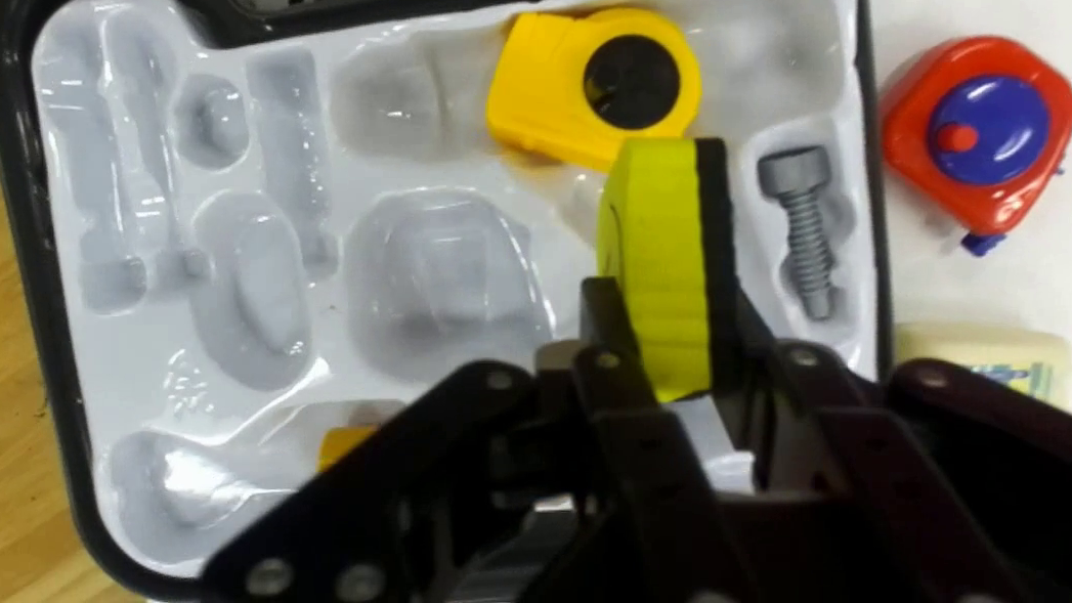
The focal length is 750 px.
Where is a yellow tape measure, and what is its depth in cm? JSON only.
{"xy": [549, 85], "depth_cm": 22.9}
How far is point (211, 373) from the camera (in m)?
0.246
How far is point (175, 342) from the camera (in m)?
0.246
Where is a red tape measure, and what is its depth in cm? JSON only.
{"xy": [1019, 102], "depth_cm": 23.9}
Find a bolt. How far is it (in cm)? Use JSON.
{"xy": [806, 223], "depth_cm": 22.7}
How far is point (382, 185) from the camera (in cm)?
23.6
